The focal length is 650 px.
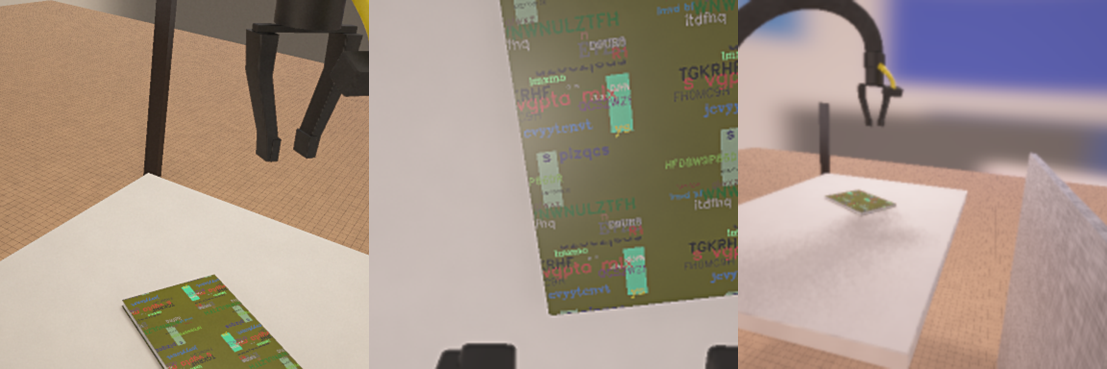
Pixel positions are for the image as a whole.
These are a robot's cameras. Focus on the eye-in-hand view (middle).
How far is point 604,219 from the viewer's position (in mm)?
334

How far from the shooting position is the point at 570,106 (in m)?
0.32

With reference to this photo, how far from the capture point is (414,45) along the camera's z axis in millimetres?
317

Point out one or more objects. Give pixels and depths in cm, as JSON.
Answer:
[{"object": "book", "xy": [655, 99], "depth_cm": 31.4}]

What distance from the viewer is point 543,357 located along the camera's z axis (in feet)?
1.22
